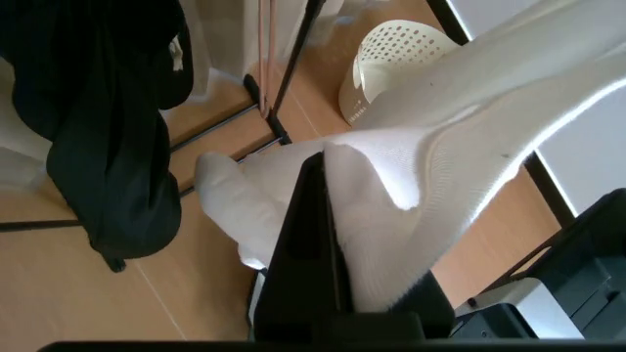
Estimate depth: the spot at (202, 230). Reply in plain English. The spot at (202, 230) lies at roughly 1192 mm from the camera.
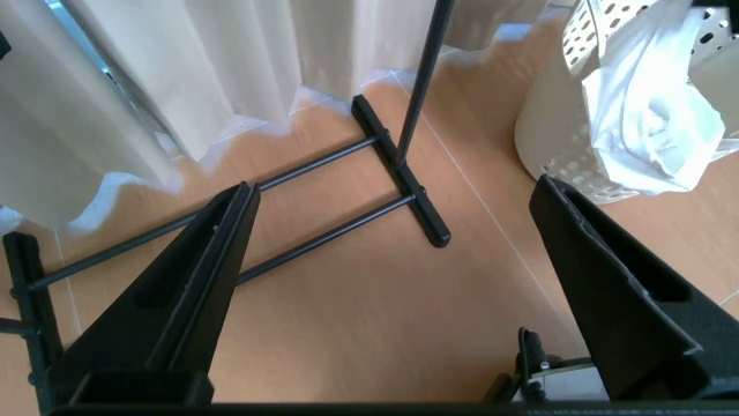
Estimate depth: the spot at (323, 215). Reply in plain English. The spot at (323, 215) lies at roughly 809 mm from the camera.
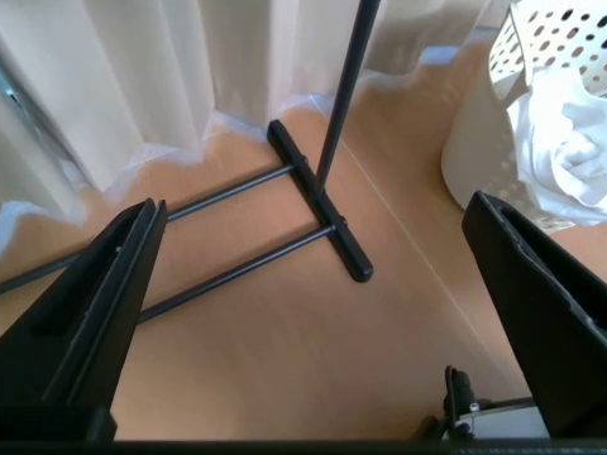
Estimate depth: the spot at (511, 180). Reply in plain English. The spot at (511, 180) lies at roughly 713 mm from the camera.
